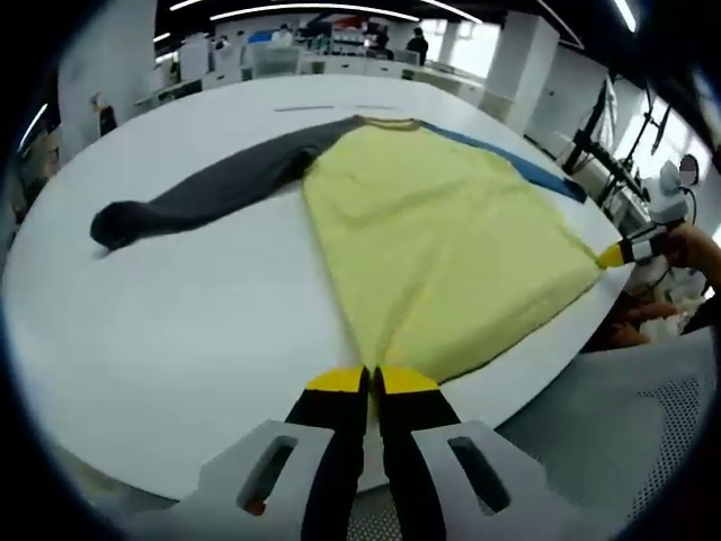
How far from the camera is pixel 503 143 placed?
0.469 metres

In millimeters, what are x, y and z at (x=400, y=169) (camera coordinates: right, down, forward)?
(36, -115, 269)

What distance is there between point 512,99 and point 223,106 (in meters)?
4.292

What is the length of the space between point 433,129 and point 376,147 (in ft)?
0.612

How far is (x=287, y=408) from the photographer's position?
10.8 centimetres

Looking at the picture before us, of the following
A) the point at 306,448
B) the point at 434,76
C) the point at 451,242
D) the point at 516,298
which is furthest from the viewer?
the point at 434,76

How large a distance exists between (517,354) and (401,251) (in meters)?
0.122

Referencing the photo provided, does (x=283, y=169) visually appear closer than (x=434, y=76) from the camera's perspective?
Yes

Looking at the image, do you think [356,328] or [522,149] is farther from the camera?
[522,149]

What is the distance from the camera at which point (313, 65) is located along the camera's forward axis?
168.9 centimetres

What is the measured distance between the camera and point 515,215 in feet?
0.840

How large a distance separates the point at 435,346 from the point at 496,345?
0.052m

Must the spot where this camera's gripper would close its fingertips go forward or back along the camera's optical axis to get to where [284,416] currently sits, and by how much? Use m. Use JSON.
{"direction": "back", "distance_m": 0.020}

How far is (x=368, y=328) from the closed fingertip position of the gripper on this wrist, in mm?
21

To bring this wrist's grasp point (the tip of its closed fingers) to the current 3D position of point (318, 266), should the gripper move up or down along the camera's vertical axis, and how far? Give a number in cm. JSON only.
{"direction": "up", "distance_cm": 5.0}

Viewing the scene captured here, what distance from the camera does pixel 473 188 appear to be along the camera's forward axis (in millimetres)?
272

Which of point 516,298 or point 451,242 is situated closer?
point 516,298

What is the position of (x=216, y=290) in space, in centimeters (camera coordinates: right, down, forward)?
(-10.9, 1.8, 14.5)

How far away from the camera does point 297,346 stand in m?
0.132

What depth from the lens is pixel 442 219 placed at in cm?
22.2

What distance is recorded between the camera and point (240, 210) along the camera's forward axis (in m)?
0.197

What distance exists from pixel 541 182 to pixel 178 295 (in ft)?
1.825

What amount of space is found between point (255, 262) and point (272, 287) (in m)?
0.028

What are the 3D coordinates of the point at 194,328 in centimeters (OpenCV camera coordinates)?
(-11.8, 4.2, 12.4)

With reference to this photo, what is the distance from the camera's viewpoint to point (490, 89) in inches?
119.41

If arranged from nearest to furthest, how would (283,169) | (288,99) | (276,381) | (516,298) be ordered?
1. (276,381)
2. (516,298)
3. (283,169)
4. (288,99)

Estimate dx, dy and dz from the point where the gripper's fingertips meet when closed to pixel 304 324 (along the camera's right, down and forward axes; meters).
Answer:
(-0.038, -0.014, 0.017)
